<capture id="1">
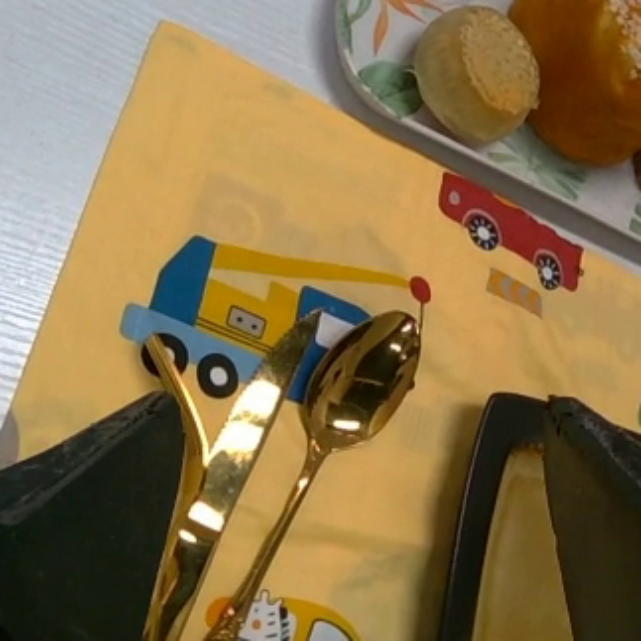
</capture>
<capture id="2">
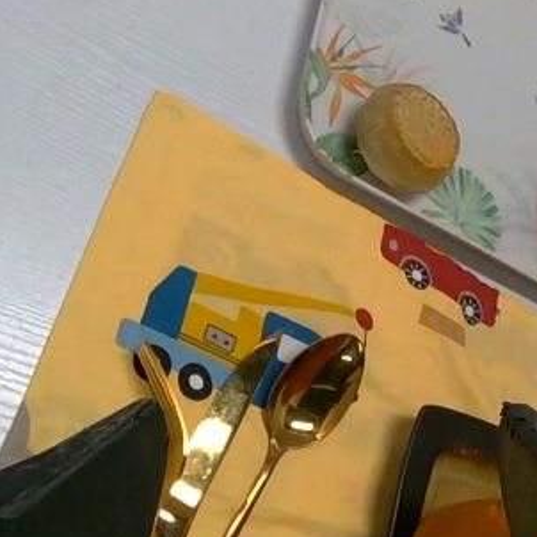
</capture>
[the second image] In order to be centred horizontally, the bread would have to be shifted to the left.
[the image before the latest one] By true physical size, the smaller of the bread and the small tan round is the small tan round.
